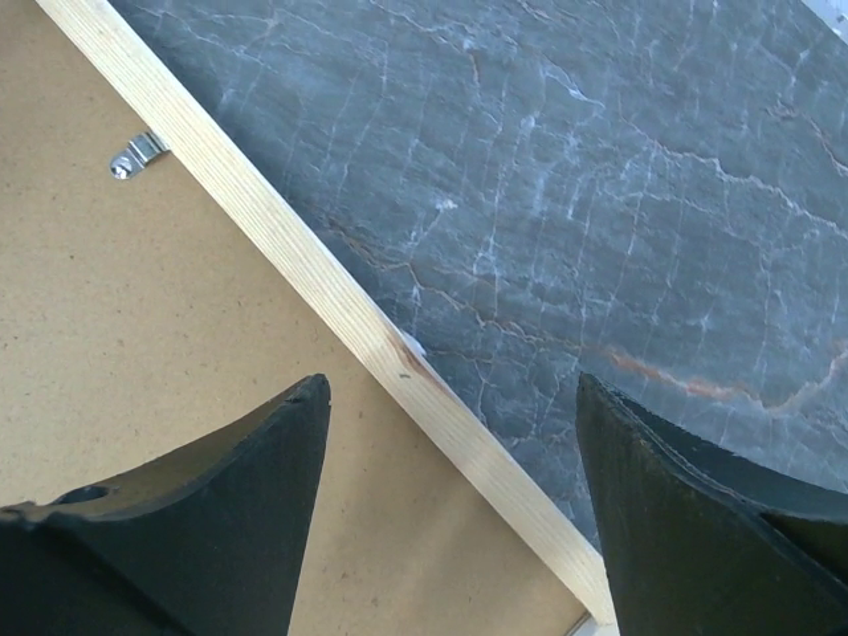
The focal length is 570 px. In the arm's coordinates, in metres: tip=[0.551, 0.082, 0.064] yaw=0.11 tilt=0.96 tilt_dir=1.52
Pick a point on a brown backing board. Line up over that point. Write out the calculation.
Brown backing board: at (105, 323)
Going straight down, the gripper lands at: (428, 379)
Offset right in the picture: about -0.099 m
Offset up in the picture: about 0.017 m
Picture right, in the arm's axes = (cos(yaw), sin(yaw)) = (cos(0.11), sin(0.11)) = (0.994, 0.110)
Picture up, in the arm's axes = (-sin(yaw), cos(yaw)) = (-0.110, 0.994)
Move = offset right * picture right + offset up * picture up = -0.099 * (0.994, 0.110) + 0.017 * (-0.110, 0.994) = (-0.100, 0.006) m
New position = tip + move = (0.551, 0.082) + (-0.100, 0.006) = (0.451, 0.088) m
Distance to move = sqrt((-0.100)^2 + 0.006^2) = 0.100 m
Lined up already (within 0.02 m)? 0.100 >= 0.02, so no
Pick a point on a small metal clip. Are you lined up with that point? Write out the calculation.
Small metal clip: at (143, 149)
Going straight down, the gripper lands at: (428, 379)
Offset right in the picture: about -0.088 m
Offset up in the picture: about 0.071 m
Picture right, in the arm's axes = (cos(yaw), sin(yaw)) = (cos(0.11), sin(0.11)) = (0.994, 0.110)
Picture up, in the arm's axes = (-sin(yaw), cos(yaw)) = (-0.110, 0.994)
Move = offset right * picture right + offset up * picture up = -0.088 * (0.994, 0.110) + 0.071 * (-0.110, 0.994) = (-0.095, 0.061) m
New position = tip + move = (0.551, 0.082) + (-0.095, 0.061) = (0.456, 0.143) m
Distance to move = sqrt((-0.095)^2 + 0.061^2) = 0.113 m
Lined up (within 0.02 m)? 0.113 >= 0.02, so no
